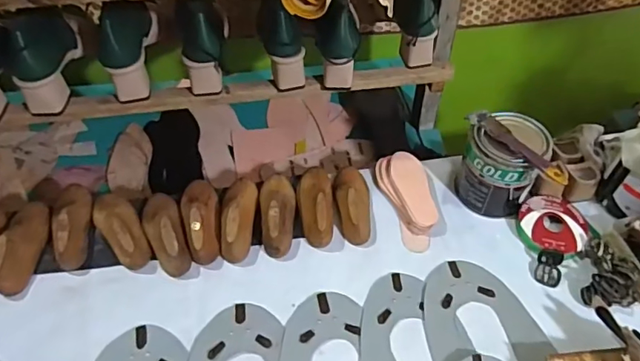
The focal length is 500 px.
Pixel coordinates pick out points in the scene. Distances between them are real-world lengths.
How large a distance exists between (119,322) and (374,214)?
0.372m

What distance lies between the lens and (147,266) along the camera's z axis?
719mm

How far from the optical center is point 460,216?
0.759 meters

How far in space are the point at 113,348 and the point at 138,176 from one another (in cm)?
41.4

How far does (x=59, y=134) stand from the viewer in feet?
3.474

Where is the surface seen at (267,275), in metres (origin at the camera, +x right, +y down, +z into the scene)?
(-0.071, 0.129, 0.706)

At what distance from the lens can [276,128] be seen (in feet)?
3.548

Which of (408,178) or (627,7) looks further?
(627,7)

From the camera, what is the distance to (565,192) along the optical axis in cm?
76.3

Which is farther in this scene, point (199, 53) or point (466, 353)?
point (199, 53)

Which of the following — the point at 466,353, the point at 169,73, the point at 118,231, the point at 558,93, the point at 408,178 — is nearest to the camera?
the point at 466,353

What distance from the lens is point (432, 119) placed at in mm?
1032

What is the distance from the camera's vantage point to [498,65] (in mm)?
1352

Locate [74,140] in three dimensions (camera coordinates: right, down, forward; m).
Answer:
(-0.500, -0.085, 1.053)

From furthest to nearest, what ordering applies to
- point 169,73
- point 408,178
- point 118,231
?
1. point 169,73
2. point 408,178
3. point 118,231

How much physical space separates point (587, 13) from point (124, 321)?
1.219 m

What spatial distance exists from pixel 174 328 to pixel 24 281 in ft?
0.709

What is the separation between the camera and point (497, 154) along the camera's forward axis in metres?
0.678

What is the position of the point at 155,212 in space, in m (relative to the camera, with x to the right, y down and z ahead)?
(-0.235, 0.044, 0.740)

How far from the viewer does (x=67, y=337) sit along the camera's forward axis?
2.171 feet

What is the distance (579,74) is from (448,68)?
2.322 feet

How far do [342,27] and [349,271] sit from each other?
341 mm

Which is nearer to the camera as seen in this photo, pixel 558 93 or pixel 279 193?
pixel 279 193
